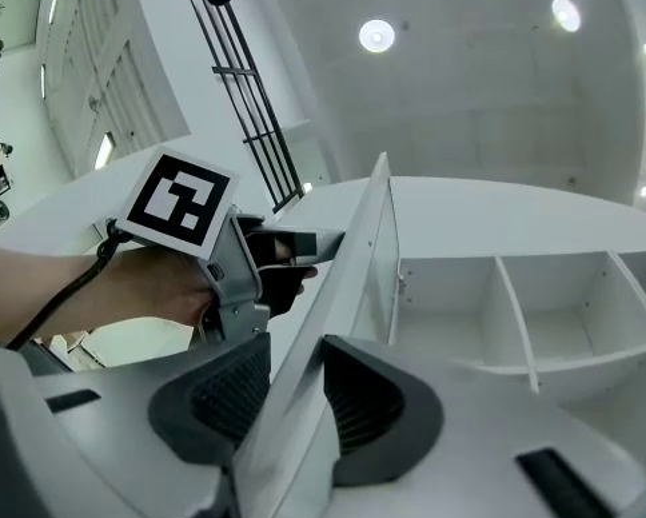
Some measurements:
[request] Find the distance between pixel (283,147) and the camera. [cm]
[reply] About 224.7cm from the camera.
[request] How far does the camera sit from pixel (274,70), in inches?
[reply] Maybe 90.9in.
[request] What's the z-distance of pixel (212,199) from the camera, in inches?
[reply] Roughly 4.2in.
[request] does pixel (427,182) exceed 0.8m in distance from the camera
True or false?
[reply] True.
